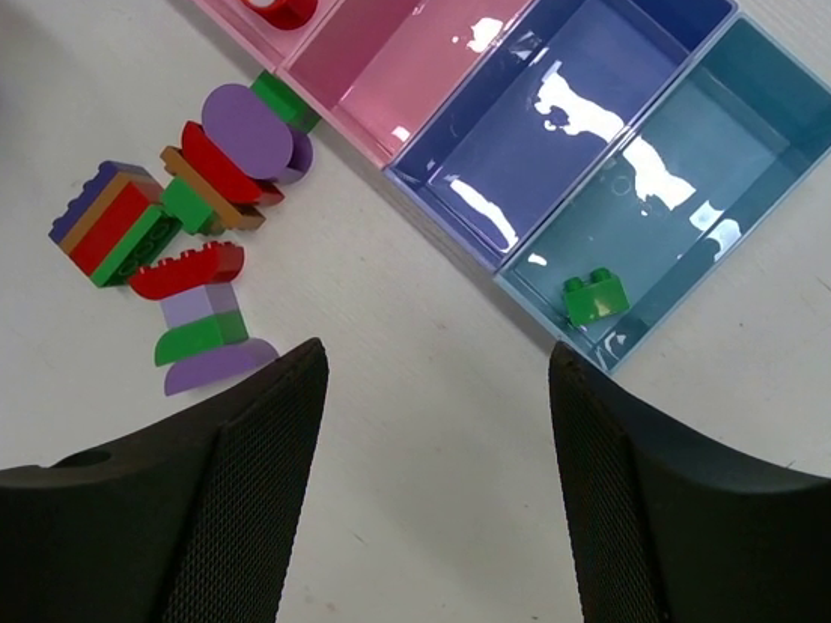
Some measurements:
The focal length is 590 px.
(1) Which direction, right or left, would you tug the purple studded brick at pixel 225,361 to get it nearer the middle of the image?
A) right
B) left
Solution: A
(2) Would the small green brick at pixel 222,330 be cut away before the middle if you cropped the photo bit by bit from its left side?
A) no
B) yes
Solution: B
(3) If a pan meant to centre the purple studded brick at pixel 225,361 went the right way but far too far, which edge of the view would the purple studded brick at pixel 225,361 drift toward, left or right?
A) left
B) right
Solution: B
